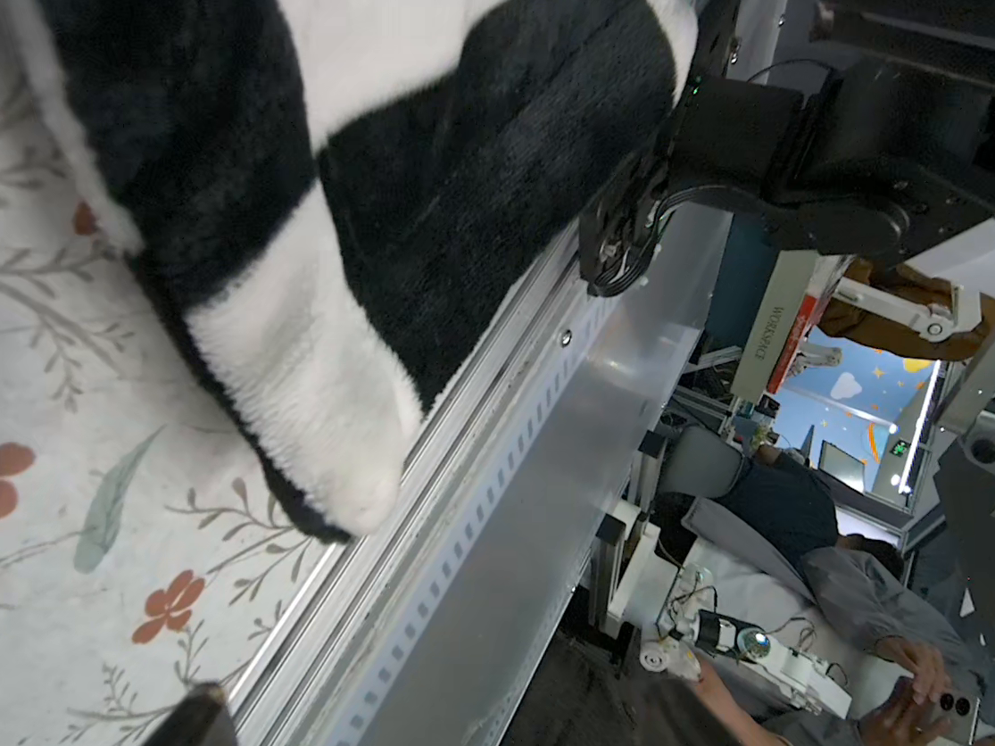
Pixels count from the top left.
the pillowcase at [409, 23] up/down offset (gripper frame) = up: 9 centimetres
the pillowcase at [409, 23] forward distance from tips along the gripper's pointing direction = 8 centimetres
